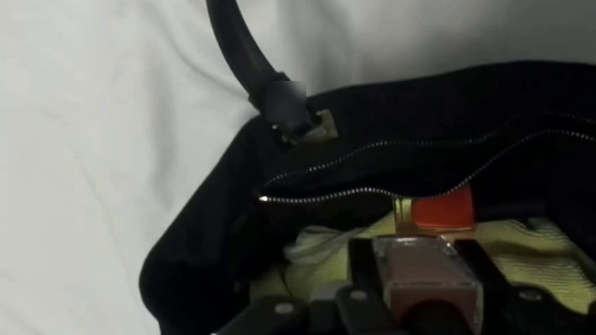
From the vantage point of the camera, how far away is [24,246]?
0.437m

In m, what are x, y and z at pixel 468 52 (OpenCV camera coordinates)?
(0.093, -0.062, 0.279)

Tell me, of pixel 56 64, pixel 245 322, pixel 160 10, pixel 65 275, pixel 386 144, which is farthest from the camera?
pixel 65 275

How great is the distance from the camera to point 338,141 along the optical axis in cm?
22.9

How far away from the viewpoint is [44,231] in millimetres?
424

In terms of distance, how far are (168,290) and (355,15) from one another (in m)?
0.177

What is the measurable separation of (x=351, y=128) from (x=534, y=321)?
129 millimetres

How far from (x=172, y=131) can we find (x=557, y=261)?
247 millimetres

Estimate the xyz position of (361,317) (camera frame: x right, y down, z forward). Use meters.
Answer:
(0.014, 0.034, 0.114)

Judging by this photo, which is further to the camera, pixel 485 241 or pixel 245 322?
pixel 485 241

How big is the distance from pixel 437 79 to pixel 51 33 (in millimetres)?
265

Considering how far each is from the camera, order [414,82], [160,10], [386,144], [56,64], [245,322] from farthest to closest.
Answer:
[56,64], [160,10], [386,144], [414,82], [245,322]

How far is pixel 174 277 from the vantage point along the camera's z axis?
213mm

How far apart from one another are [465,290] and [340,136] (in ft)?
0.356

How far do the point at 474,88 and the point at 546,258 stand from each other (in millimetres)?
118

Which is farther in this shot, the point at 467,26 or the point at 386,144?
the point at 467,26

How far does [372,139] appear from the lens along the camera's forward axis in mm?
233

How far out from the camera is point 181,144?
0.350 m

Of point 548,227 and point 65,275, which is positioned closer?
point 548,227

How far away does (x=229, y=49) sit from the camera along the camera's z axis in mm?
201

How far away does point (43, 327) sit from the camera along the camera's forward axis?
0.475m

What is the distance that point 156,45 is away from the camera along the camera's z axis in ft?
1.069

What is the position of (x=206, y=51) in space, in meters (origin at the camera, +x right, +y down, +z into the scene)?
(-0.054, -0.070, 0.317)
